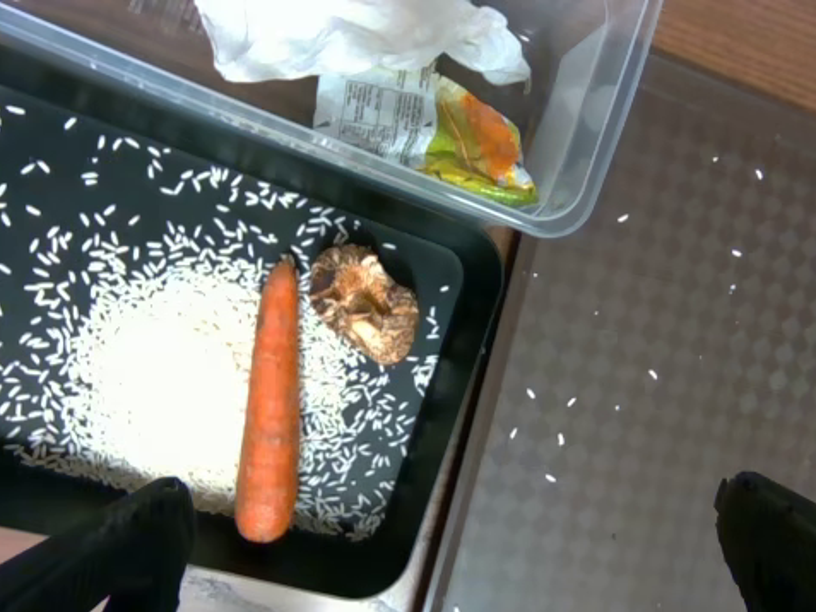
sideways and vertical correction to aim the gripper at the yellow-green packet seen at (457,132)?
[A] right: 0.0 centimeters, down: 3.2 centimeters
[B] right: 0.0 centimeters, up: 3.2 centimeters
[B] right: 0.0 centimeters, up: 3.2 centimeters
In this wrist-cam shot, is the orange carrot stick seen at (264,402) on the left or the right side of the fingers?
[A] left
[B] right
[A] left
Determine the axial distance between the fingertips and the yellow-green packet seen at (457,132).
[A] 10.1 centimeters
[B] 19.6 centimeters
[B] 19.6 centimeters
the depth at the orange carrot stick seen at (264,402)?
[A] 50.7 centimeters
[B] 26.3 centimeters
[B] 26.3 centimeters
